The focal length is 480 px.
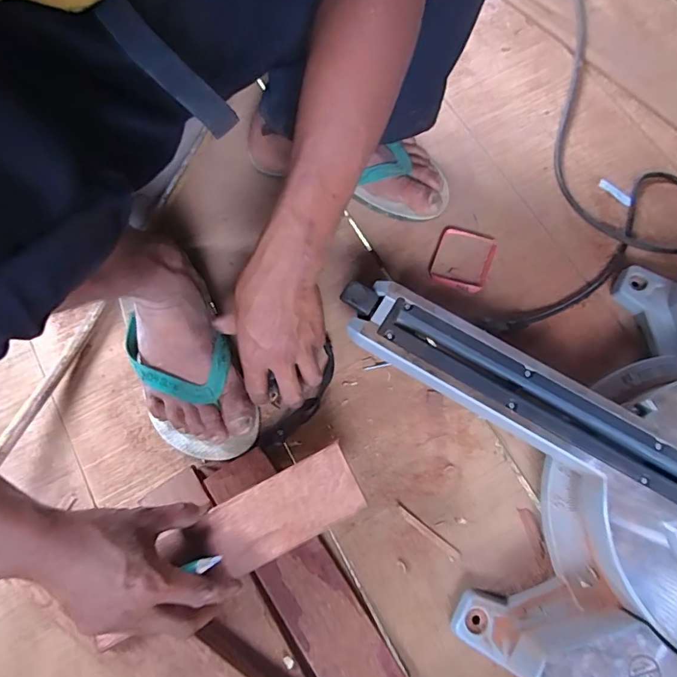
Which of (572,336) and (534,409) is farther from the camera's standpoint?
(572,336)

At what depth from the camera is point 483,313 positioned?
0.53 meters

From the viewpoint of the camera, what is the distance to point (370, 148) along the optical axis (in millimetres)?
395

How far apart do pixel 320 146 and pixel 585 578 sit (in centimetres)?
44.5

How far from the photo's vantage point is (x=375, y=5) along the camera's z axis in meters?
0.34

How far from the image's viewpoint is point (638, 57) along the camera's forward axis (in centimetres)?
65.1

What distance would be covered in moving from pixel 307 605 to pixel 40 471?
304mm

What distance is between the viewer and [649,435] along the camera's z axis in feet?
1.38

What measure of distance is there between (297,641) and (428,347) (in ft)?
0.97

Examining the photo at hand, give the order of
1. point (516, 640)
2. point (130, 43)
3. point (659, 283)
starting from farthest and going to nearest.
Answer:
1. point (659, 283)
2. point (516, 640)
3. point (130, 43)

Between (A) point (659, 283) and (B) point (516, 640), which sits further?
(A) point (659, 283)

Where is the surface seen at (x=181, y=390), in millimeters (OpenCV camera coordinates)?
(-155, 52, 489)

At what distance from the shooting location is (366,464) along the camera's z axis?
0.50m

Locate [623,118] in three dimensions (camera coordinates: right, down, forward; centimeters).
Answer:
(37.6, -28.9, 61.4)

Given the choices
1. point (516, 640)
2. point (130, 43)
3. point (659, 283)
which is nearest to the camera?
point (130, 43)

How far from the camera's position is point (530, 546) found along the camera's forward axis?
1.521 feet

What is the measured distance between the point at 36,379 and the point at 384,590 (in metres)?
0.43

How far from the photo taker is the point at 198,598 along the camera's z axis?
393 mm

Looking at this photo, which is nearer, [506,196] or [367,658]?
[367,658]

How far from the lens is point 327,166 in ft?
1.24

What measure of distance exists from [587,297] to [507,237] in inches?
4.54

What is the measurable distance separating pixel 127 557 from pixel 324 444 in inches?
8.08

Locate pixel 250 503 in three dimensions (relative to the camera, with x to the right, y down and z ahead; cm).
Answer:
(-7.8, 15.0, 43.8)
